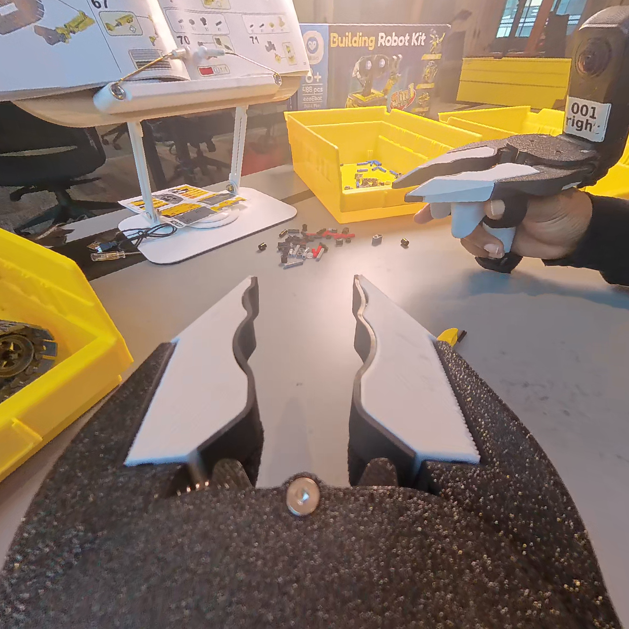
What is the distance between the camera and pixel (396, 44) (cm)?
roughly 55.1 cm

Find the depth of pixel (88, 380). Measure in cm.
roughly 18.2 cm

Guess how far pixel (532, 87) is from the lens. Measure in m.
roughly 0.776 m

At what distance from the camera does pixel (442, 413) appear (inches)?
roughly 2.9 in

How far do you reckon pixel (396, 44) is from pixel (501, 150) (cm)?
roughly 46.2 cm

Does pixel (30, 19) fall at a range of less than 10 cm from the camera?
nope

